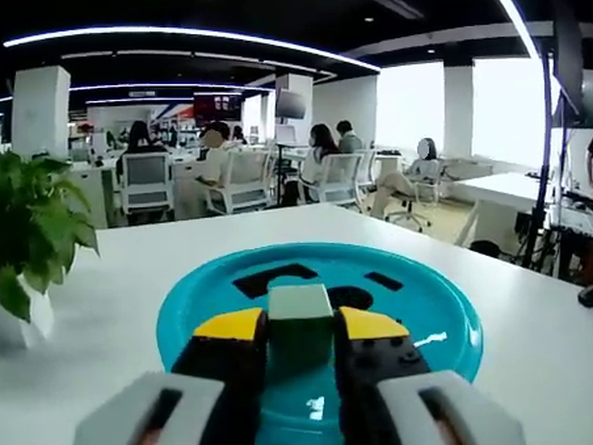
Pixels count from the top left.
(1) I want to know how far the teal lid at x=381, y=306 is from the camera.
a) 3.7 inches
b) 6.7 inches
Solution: b
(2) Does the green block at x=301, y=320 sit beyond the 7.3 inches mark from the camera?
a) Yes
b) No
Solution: b
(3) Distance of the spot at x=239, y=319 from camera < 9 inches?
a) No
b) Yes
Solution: b
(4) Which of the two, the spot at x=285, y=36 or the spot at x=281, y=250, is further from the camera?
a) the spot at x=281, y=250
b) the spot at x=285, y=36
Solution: b
